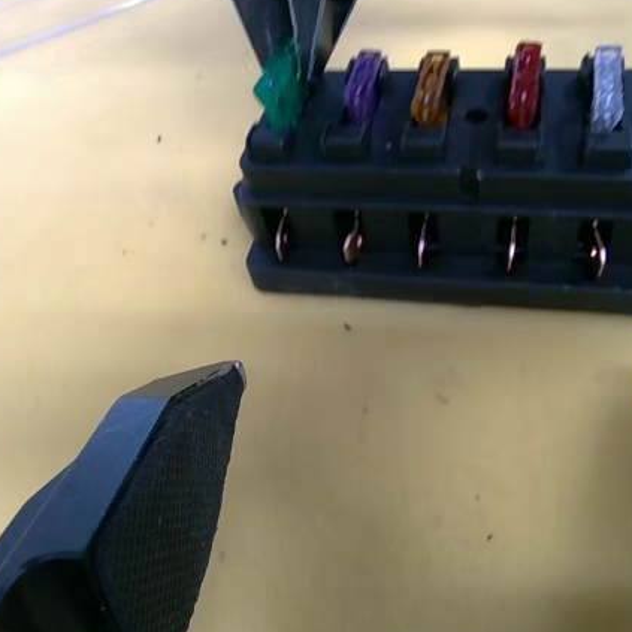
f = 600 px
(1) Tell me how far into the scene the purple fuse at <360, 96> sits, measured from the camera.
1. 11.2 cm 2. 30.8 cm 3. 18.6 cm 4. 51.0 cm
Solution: 1.
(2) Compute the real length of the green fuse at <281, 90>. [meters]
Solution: 0.015 m
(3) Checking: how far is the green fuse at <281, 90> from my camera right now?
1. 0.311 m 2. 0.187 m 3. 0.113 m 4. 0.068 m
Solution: 3.
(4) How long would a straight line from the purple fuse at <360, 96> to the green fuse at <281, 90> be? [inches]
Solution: 0.6 in
